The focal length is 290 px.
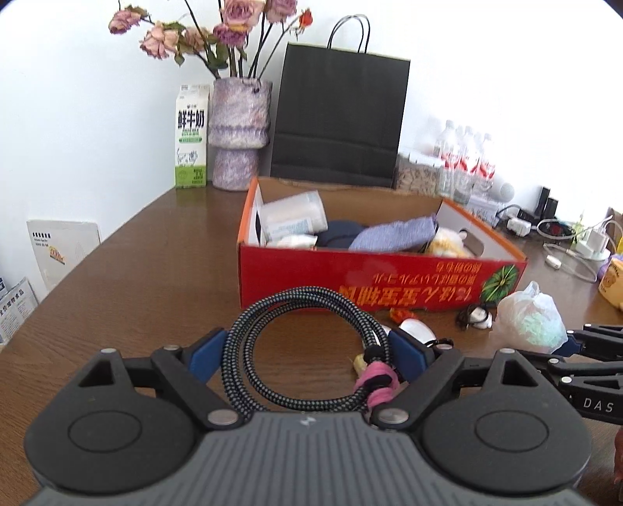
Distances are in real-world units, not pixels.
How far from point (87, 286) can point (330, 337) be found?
27.7 centimetres

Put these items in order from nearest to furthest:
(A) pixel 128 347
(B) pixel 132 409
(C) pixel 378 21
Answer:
(B) pixel 132 409
(A) pixel 128 347
(C) pixel 378 21

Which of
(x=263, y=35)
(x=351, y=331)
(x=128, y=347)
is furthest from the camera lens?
(x=263, y=35)

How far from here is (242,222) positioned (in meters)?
0.268

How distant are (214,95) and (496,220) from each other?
0.694 m

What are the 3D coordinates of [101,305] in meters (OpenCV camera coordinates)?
(-0.214, 0.046, 0.242)

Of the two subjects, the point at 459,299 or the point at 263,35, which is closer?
the point at 459,299

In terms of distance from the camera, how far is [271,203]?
411 millimetres

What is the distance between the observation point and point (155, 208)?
18.99 inches

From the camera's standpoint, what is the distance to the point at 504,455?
3.8cm

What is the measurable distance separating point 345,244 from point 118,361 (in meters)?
0.295

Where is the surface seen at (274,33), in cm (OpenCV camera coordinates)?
(-7.9, -52.4, 51.8)

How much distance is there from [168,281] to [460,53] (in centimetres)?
81.1

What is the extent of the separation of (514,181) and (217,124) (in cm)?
82.0

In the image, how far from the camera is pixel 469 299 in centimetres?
29.4

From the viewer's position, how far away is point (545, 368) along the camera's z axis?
129mm

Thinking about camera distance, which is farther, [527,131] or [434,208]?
[527,131]

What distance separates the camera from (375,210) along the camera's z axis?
47.2 centimetres

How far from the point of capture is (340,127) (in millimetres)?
541

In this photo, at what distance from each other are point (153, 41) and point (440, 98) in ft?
2.141

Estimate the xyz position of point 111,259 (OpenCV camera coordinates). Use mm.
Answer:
(-258, -2, 318)

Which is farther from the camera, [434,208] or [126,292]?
[434,208]

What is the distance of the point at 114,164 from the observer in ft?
2.174
